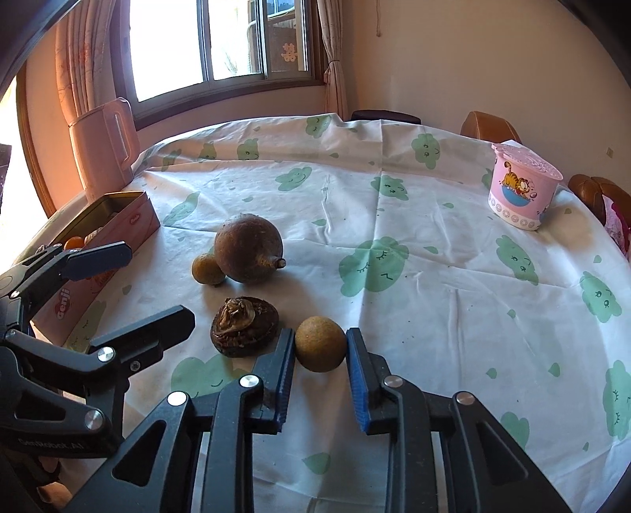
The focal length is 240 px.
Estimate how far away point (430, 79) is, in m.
1.484
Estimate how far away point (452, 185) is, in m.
0.279
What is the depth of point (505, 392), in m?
0.098
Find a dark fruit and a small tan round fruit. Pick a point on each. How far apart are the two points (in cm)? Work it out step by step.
Dark fruit: pixel (248, 244), depth: about 14.3 cm
Small tan round fruit: pixel (320, 341), depth: about 10.4 cm
Difference across the image: about 6.4 cm
Depth difference = 14.3 - 10.4 = 3.9 cm
Total distance = sqrt(difference across the image^2 + depth difference^2) = sqrt(6.4^2 + 3.9^2) = 7.5 cm
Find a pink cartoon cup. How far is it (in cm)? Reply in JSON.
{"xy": [518, 207], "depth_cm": 20.2}
